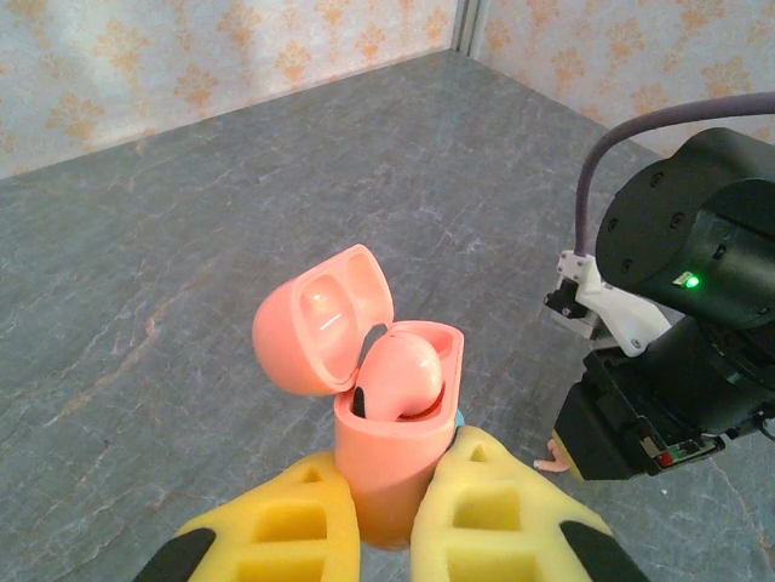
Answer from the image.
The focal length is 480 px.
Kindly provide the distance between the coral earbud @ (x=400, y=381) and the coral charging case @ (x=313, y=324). 1.8cm
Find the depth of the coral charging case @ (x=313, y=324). 8.4cm
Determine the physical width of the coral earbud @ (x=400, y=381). 1.5cm
